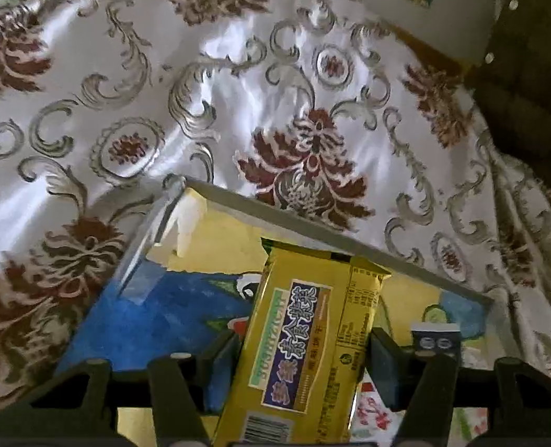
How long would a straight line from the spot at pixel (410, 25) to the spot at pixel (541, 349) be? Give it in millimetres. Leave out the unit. 881
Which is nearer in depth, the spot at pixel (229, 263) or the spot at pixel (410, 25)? spot at pixel (229, 263)
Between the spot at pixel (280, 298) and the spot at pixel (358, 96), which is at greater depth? spot at pixel (358, 96)
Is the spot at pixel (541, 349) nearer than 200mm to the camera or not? No.
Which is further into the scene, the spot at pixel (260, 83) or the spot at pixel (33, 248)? spot at pixel (260, 83)
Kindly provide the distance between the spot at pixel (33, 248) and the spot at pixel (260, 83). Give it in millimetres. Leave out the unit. 312
